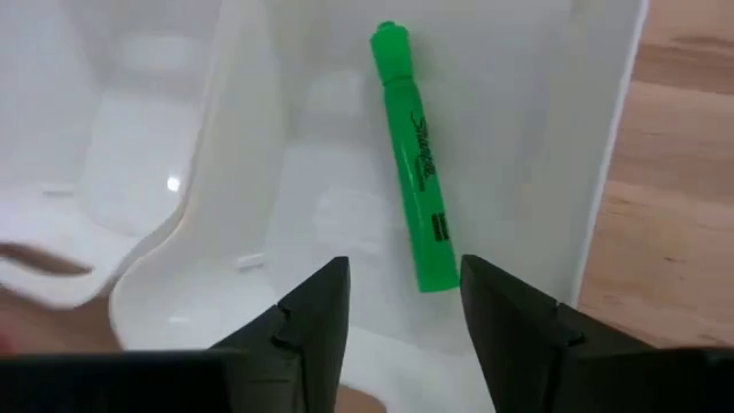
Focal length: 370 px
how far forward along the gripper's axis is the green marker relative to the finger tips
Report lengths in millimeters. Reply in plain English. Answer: Looks like 68 millimetres.
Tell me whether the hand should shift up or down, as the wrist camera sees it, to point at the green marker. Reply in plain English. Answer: Up, in its own frame.
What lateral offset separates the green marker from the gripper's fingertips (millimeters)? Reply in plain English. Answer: Should be 6 millimetres right.
